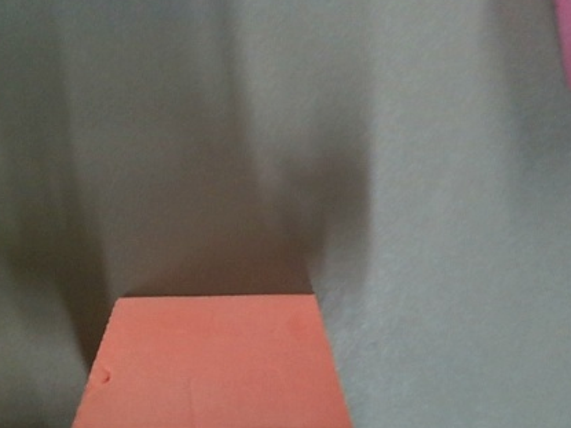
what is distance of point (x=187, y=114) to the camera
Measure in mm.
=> 146
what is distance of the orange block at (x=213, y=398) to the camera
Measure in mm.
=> 117
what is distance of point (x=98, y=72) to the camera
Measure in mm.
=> 141
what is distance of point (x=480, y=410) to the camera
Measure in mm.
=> 187
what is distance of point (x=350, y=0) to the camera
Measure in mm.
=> 141
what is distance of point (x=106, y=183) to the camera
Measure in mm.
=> 150
